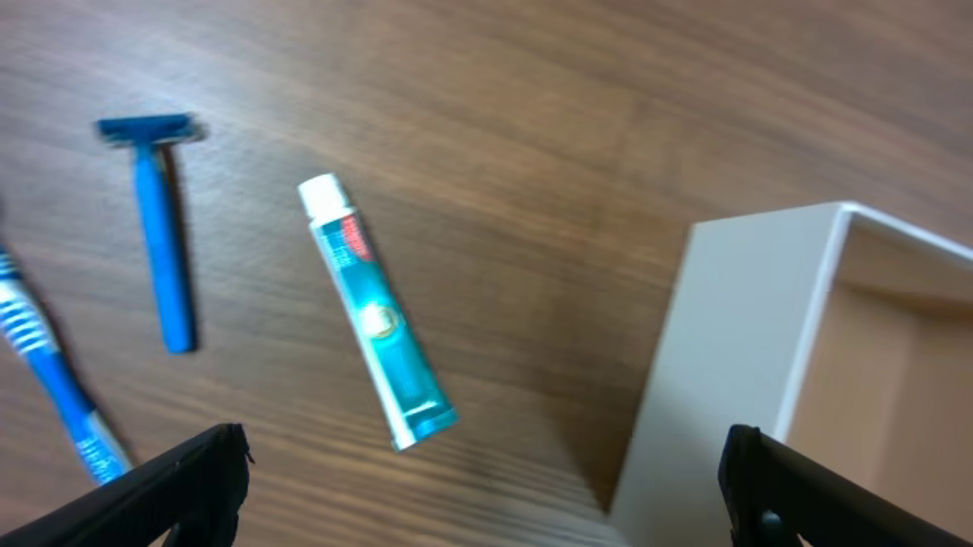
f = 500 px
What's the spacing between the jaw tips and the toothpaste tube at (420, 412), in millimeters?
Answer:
170 mm
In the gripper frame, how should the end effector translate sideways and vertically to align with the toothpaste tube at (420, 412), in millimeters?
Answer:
35 mm to the left, 105 mm down
